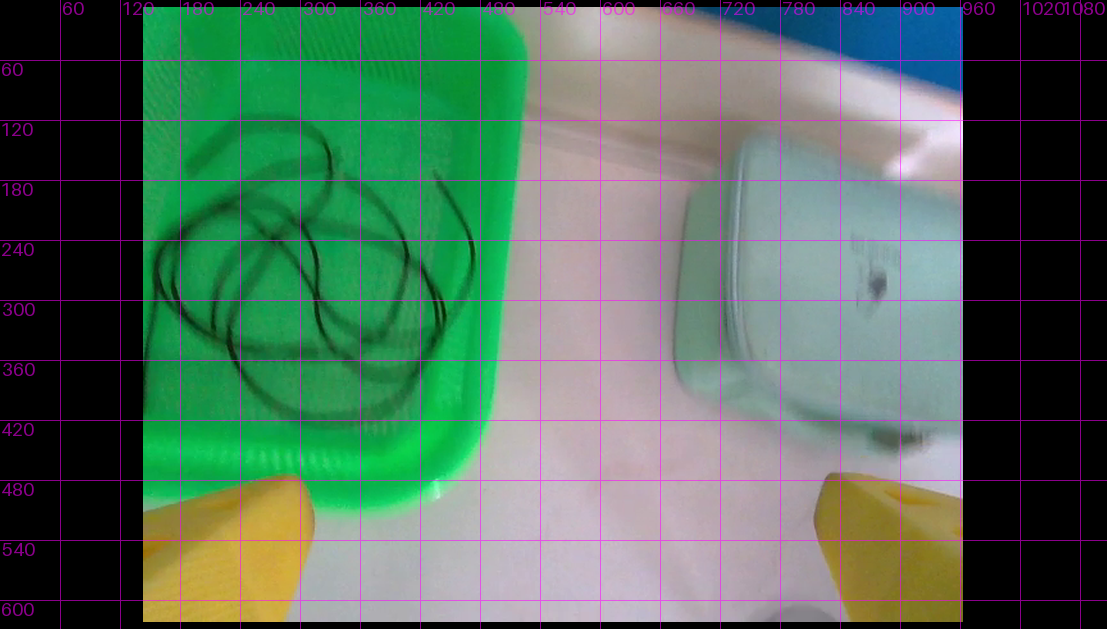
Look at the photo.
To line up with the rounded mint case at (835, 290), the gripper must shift right.
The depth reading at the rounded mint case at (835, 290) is 38.9 cm.
